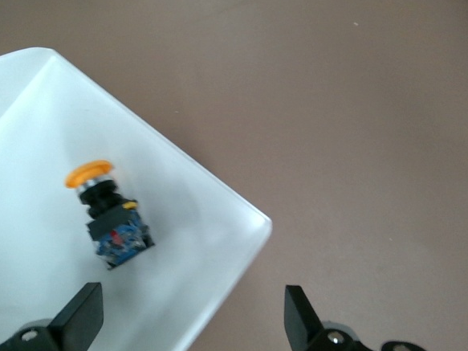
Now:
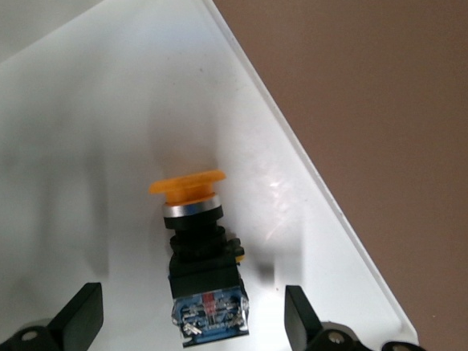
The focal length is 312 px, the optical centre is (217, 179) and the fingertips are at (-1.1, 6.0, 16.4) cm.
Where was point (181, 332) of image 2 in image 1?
[105, 262]
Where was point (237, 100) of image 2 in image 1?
[112, 119]
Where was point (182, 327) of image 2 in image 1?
[104, 258]
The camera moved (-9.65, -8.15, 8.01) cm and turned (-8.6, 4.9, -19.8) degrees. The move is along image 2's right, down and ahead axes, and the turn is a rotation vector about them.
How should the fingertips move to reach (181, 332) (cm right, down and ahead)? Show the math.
Same point in image 1: (105, 262)
Lens distortion: small
With the camera's turn undone = (105, 262) rotated by (8.6, -4.9, 19.8) degrees = (63, 169)
Disparity in y = 169 - 332 = -163 px
Pixels from centre = 169 - 179 = -10 px
Depth = (focal length * move down - pixels from centre * move ahead) / disparity = (312 * (-8.15) - (-10) * 8.01) / (-163) = (-2542.8 - (-80.1)) / (-163) = -2462.7 / (-163) = 15.1 cm
Right of the camera = (x - centre x) * depth / focal length = (181 - 217) * 15.1 / 312 = -1.7 cm
Down from the camera = (y - centre y) * depth / focal length = (332 - 179) * 15.1 / 312 = 7.4 cm
Offset = (right, down, depth) - fingertips = (-1.7, 7.4, 15.1) - (-1.1, 6.0, 16.4) = (-0.6, 1.4, -1.3) cm
Between the fingers? maybe
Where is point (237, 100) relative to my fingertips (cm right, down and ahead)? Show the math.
Same point in image 1: (112, 119)
Lens distortion: small
With the camera's turn undone = (112, 119) rotated by (8.6, -4.9, 19.8) degrees = (113, 27)
Disparity in x = 113 - 237 = -124 px
Pixels from centre = 113 - 217 = -104 px
Depth = (focal length * move right - pixels from centre * move ahead) / disparity = (312 * (-9.65) - (-104) * 8.01) / (-124) = (-3010.8 - (-833.04)) / (-124) = -2177.76 / (-124) = 17.6 cm
Right of the camera = (x - centre x) * depth / focal length = (237 - 217) * 17.6 / 312 = 1.1 cm
Down from the camera = (y - centre y) * depth / focal length = (100 - 179) * 17.6 / 312 = -4.5 cm
Offset = (right, down, depth) - fingertips = (1.1, -4.5, 17.6) - (-1.1, 6.0, 16.4) = (2.2, -10.5, 1.2) cm
Between the fingers? no
